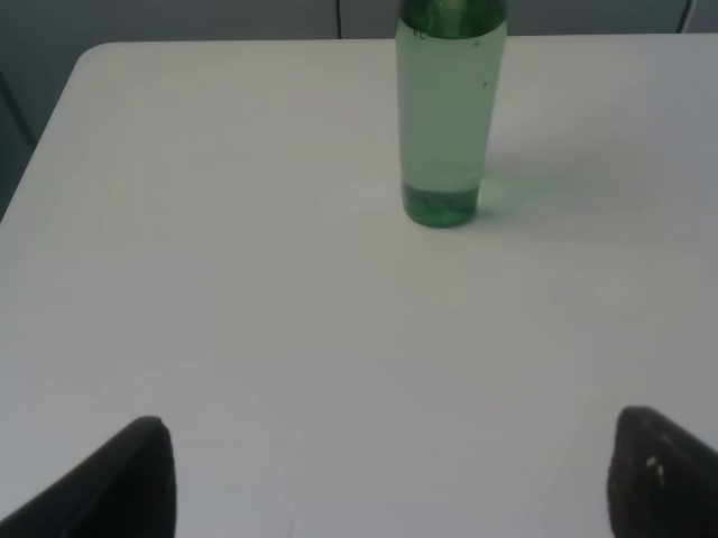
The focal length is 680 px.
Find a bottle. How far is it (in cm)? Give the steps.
Location: (448, 118)
Edges: (398, 114), (491, 114)
Span in pixels = 491 − 398 = 93 px
Physical span ≈ 5.6 cm
Depth = focal length × physical span ÷ span in pixels = 680 × 5.6 ÷ 93 = 40.9 cm
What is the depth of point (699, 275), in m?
0.441
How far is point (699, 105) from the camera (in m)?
0.559
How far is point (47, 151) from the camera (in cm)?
55.5
